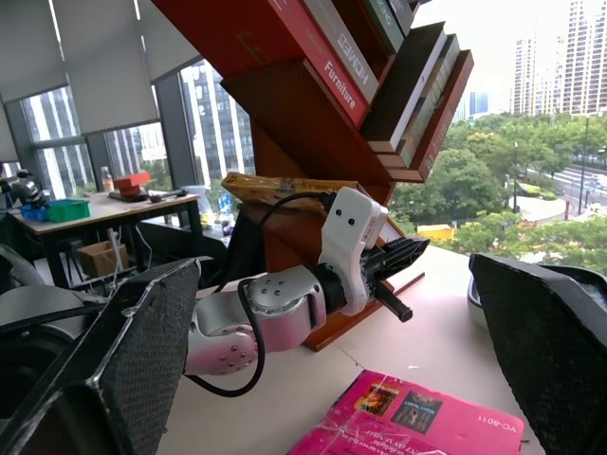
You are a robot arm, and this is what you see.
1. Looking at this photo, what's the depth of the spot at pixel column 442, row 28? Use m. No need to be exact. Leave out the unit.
0.46
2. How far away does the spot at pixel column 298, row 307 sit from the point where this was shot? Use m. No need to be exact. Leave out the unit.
0.30
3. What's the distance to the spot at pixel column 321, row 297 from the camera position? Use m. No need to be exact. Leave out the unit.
0.31
